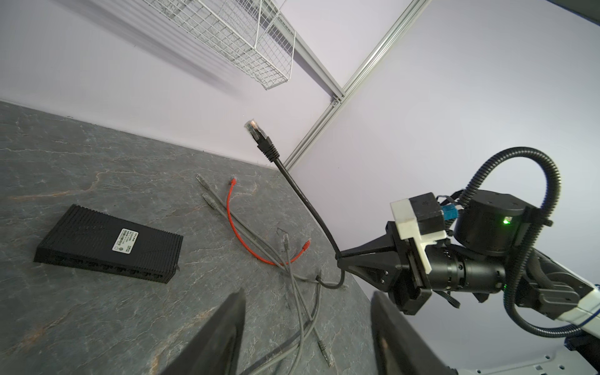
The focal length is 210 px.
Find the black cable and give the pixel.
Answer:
[305, 201]

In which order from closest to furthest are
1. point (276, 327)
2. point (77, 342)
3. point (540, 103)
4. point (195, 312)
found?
1. point (77, 342)
2. point (195, 312)
3. point (276, 327)
4. point (540, 103)

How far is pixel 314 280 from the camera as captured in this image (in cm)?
54.9

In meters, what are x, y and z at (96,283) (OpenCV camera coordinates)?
(-0.256, 0.114, 0.260)

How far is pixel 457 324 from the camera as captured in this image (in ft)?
2.106

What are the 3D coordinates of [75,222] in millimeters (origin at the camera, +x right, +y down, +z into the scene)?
(-287, 45, 265)

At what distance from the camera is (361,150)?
83.2 centimetres

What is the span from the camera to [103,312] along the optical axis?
247mm

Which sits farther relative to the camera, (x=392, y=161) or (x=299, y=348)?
(x=392, y=161)

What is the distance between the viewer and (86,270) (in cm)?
26.2

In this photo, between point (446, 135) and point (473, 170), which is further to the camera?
point (446, 135)

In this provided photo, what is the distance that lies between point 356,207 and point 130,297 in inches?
27.41

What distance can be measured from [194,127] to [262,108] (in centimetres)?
21.7

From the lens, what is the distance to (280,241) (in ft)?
1.884

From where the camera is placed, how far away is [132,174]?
403 millimetres

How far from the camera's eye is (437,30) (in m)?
0.739

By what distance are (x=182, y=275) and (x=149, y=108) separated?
0.375 metres

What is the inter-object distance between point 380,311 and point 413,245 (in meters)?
0.182
